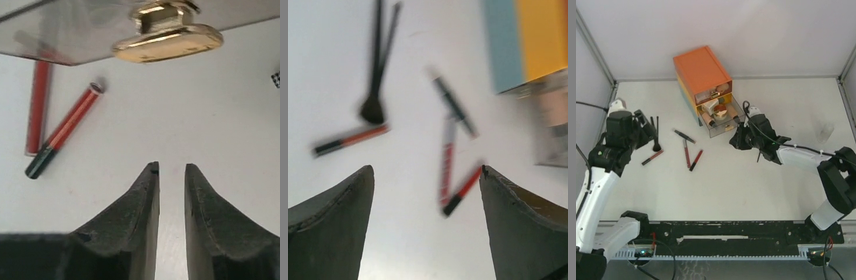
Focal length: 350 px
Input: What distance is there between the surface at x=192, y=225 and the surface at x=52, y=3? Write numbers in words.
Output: three inches
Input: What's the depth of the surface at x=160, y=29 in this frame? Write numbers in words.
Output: five inches
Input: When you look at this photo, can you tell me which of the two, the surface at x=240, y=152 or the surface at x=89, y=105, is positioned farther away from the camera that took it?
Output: the surface at x=89, y=105
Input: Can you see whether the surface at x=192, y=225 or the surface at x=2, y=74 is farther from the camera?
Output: the surface at x=2, y=74
